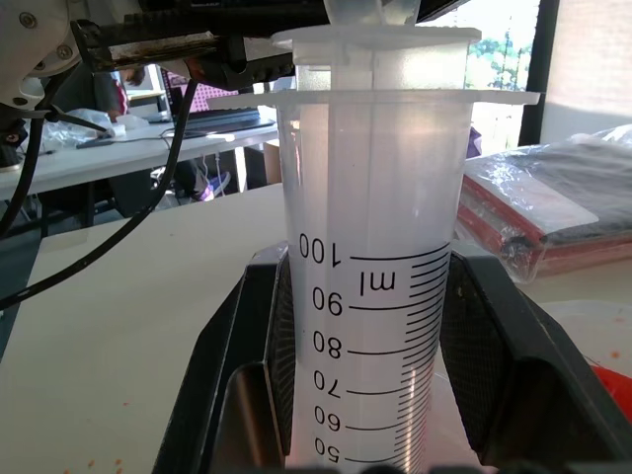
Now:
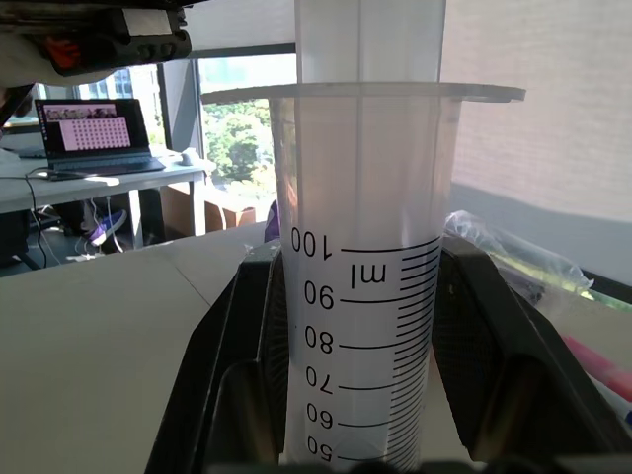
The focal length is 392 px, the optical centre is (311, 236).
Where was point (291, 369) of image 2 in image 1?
moved
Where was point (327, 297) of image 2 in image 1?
moved
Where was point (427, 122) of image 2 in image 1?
moved
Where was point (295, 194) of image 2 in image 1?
moved
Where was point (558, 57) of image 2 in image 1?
out of view
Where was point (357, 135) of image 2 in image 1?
moved
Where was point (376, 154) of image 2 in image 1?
moved
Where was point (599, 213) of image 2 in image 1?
out of view
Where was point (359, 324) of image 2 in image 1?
moved
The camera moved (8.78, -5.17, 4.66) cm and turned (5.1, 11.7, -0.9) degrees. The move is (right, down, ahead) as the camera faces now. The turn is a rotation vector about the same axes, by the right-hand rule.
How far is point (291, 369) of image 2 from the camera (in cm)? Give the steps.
In image 1: it moved, so can't triangulate
Depth by eye ≈ 8.4 cm
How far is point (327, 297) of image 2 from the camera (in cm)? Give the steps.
In image 1: it moved, so can't triangulate
Depth by eye ≈ 7.2 cm
